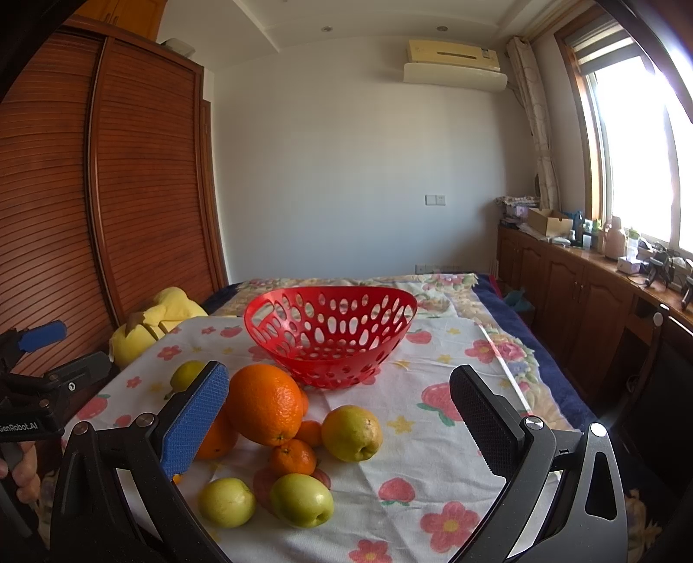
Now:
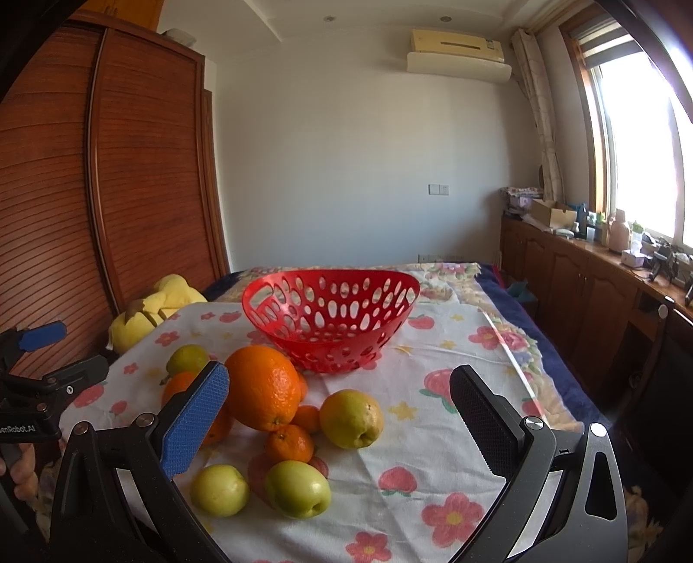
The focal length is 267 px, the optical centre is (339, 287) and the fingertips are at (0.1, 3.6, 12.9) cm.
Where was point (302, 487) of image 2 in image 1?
[306, 498]
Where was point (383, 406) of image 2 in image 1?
[382, 421]
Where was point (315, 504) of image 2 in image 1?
[319, 514]
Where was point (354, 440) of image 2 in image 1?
[355, 454]
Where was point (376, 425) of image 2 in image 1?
[375, 439]
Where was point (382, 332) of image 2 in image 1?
[381, 349]
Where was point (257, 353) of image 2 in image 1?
[261, 371]
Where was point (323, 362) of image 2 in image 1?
[323, 378]
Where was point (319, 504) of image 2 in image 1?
[323, 514]
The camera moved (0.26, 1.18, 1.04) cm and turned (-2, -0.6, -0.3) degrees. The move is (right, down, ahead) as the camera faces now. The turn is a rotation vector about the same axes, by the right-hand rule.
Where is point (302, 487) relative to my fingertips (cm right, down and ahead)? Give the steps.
Match in image 1: (306, 498)
Lens distortion: too large to triangulate
Depth ≈ 15.7 cm
Right of the camera ≈ -2.8 cm
Down from the camera ≈ 15.0 cm
From the fingertips = (right, down, depth) - fingertips = (-2.8, 15.0, 15.7) - (0.1, 3.6, 12.9) = (-2.9, 11.4, 2.8) cm
Between the fingers? no
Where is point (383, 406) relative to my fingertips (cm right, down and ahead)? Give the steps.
Match in image 1: (382, 421)
Lens distortion: too large to triangulate
Depth ≈ 28.7 cm
Right of the camera ≈ 5.2 cm
Down from the camera ≈ 14.0 cm
From the fingertips = (right, down, depth) - fingertips = (5.2, 14.0, 28.7) - (0.1, 3.6, 12.9) = (5.1, 10.4, 15.8) cm
Between the fingers? no
